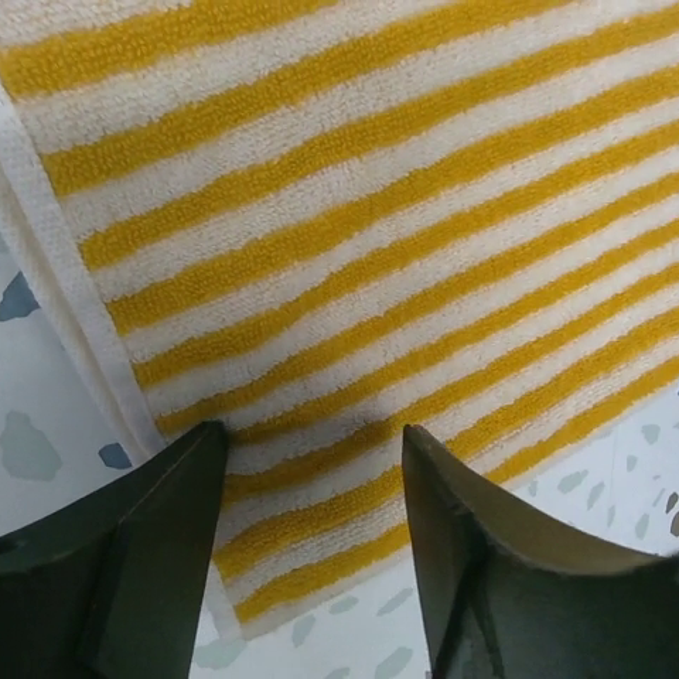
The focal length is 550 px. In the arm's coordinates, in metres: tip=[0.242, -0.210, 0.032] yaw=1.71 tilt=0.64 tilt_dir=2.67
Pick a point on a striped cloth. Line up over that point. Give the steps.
Striped cloth: pixel (418, 212)
Spot straight below the gripper: (290, 409)
Gap right in the image ≈ 0.039 m
Gap up in the image ≈ 0.056 m
Image right, in the arm's axes = (cos(yaw), sin(yaw)) = (cos(1.71), sin(1.71)) = (-0.139, 0.990)
Image up, in the arm's axes = (-sin(yaw), cos(yaw)) = (-0.990, -0.139)
Move = gap right × image right + gap up × image up = 0.039 × (-0.139, 0.990) + 0.056 × (-0.990, -0.139) = (-0.061, 0.031) m
Target = tip + move = (0.242, -0.210) + (-0.061, 0.031) = (0.181, -0.179) m
Distance to move = √((-0.061)² + 0.031²) = 0.068 m
Lined up before moving (within 0.02 m)? 0.068 ≥ 0.02, so no
